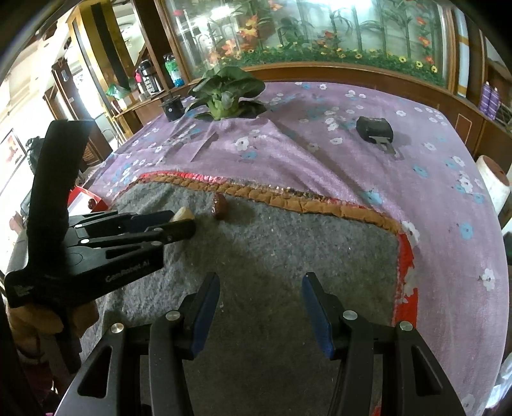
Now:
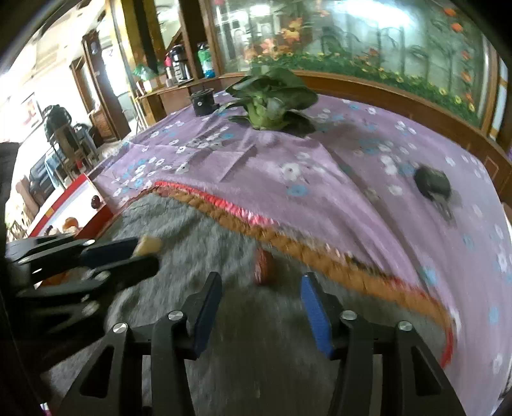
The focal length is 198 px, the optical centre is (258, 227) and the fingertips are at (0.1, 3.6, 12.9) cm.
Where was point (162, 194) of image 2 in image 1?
[145, 181]
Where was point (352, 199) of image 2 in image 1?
[290, 151]
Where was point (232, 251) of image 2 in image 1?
[198, 203]
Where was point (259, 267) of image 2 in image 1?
[214, 205]
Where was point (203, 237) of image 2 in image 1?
[177, 200]
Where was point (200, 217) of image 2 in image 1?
[174, 188]
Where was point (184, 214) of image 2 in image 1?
[162, 189]
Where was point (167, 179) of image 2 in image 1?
[148, 171]
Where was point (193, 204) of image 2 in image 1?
[168, 181]
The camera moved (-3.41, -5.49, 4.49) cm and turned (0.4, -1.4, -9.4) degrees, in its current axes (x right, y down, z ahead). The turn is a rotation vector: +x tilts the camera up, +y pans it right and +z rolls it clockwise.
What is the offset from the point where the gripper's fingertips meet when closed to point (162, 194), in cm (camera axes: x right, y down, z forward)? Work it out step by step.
Match in image 1: (145, 181)
Lens distortion: too large to triangulate
Estimated depth ≈ 22.5 cm
Right of the camera ≈ -12.1 cm
Down from the camera ≈ -4.2 cm
Offset = (right, down, depth) − fingertips = (-12.1, -4.2, 22.5) − (0.1, 3.6, 12.9) = (-12.2, -7.8, 9.6) cm
Between the fingers? no
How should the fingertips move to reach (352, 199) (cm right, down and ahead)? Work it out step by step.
Match in image 1: (290, 151)
Lens distortion: too large to triangulate
Estimated depth ≈ 17.9 cm
Right of the camera ≈ 9.3 cm
Down from the camera ≈ -2.8 cm
Offset = (right, down, depth) − fingertips = (9.3, -2.8, 17.9) − (0.1, 3.6, 12.9) = (9.2, -6.4, 5.0) cm
Between the fingers? no
